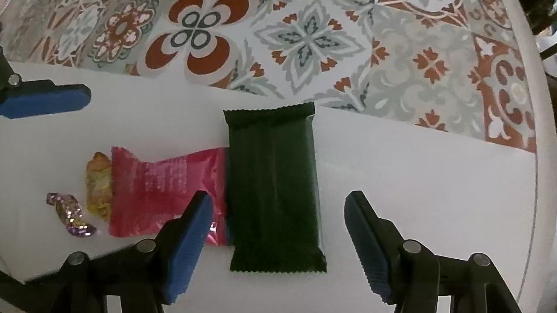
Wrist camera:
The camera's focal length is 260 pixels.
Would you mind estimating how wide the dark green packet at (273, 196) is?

1.9 inches.

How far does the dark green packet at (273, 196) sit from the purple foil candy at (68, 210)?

6.1 inches.

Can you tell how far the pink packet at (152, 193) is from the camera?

5.0 inches.

